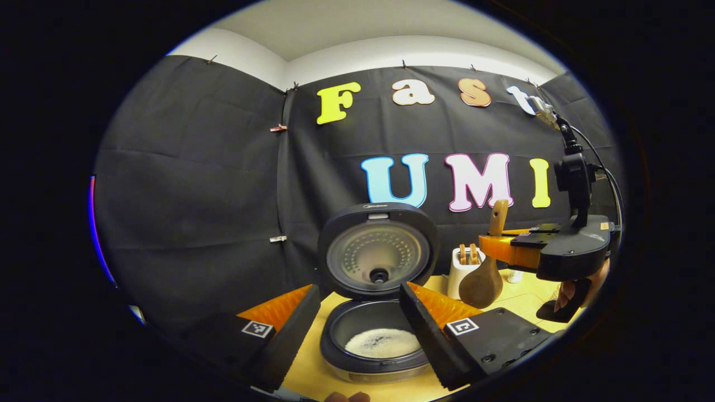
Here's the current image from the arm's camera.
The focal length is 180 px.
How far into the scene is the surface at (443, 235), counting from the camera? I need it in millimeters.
766 mm.
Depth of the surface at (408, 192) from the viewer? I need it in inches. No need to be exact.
32 in.
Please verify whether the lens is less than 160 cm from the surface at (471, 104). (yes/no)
Yes.
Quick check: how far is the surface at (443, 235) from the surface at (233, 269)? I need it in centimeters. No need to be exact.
101 cm.
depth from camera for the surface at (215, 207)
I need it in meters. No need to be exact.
0.60 m.
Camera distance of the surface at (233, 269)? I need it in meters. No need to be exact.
0.63 m.
